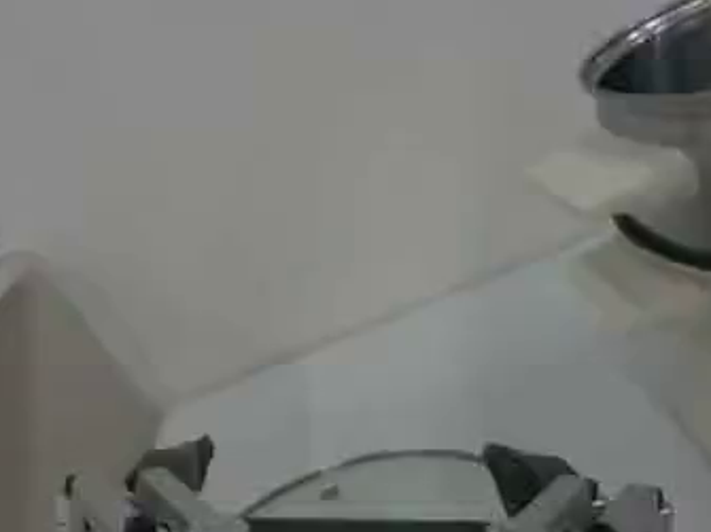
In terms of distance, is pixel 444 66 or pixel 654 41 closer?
pixel 654 41

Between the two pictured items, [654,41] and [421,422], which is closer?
[654,41]

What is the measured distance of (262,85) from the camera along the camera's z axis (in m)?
0.624

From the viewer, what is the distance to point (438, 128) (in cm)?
65.0

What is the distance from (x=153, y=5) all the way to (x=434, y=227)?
32.3 centimetres

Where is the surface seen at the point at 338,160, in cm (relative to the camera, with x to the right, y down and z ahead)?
(-1.7, -9.8, 65.3)

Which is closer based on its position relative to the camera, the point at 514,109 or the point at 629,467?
the point at 629,467

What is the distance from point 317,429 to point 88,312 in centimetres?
27.2

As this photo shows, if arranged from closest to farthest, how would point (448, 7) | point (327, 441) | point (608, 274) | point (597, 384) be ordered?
point (608, 274), point (597, 384), point (327, 441), point (448, 7)

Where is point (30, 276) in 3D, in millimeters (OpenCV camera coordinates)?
(-319, 10, 668)

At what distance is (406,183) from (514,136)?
0.108 meters

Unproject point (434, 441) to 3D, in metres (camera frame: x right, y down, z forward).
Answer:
(0.056, 0.128, 0.510)

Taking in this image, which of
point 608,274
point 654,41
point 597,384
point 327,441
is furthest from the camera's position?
point 327,441

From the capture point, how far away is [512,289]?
666 millimetres

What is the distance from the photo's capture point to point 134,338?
70.1 centimetres

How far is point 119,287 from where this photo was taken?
680 mm

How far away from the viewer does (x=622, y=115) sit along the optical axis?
1.008 ft

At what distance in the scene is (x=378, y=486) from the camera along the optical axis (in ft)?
1.583

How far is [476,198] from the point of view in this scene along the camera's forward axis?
0.677 m

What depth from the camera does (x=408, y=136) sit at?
2.137 feet

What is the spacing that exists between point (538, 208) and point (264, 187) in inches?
10.35

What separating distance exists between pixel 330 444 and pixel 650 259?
31.4 cm

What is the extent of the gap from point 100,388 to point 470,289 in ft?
1.297
